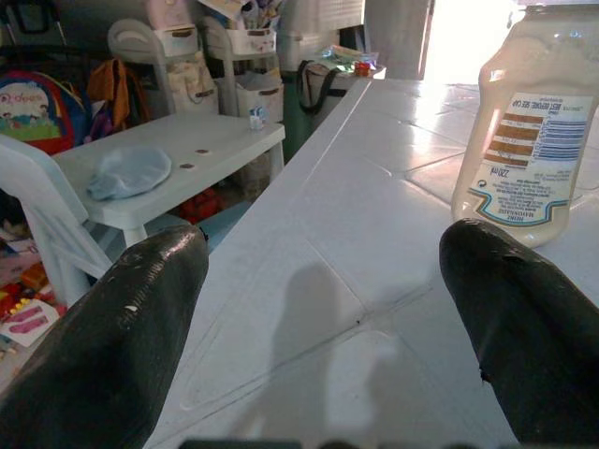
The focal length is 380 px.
### Tell me the distance from the camera to the spot at pixel <249, 238>. In inches, please. No need to be exact. Tell me briefly.
The spot at pixel <249, 238> sits about 9 in away.

### Let me know the depth of the spot at pixel <428, 421>. In inches, please. No need to be exact. Tell me briefly.
Depth: 5 in.

### Is the spot at pixel <83, 123> nearer to the camera than the spot at pixel <118, 225>, or the other way round? Tell me briefly.
The spot at pixel <118, 225>.

### What's the 3D distance the spot at pixel <428, 421> to the spot at pixel <453, 253>? In inches, please. No need to be exact. Tell me briefly.
Approximately 3 in.

### Distance between the spot at pixel <249, 238> and the spot at pixel <83, 123> please
In inches, please. No need to be exact. Tell me briefly.
It's about 48 in.

